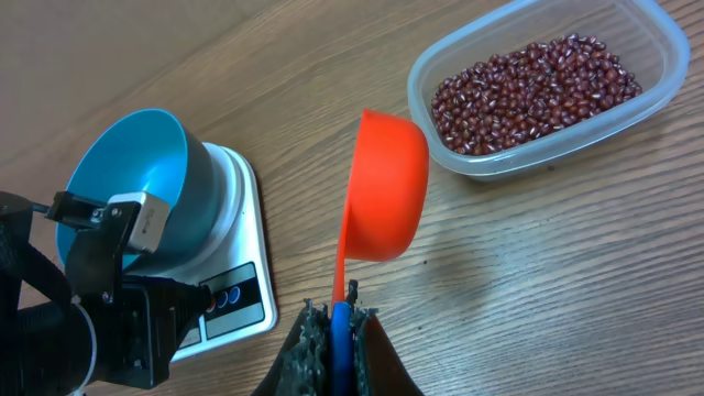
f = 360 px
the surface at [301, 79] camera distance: 16.8 in.
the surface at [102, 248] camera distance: 9.3 in.
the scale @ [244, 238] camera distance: 13.6 in.
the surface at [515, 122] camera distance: 9.9 in.
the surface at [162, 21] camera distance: 19.8 in.
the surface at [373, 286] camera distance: 12.0 in.
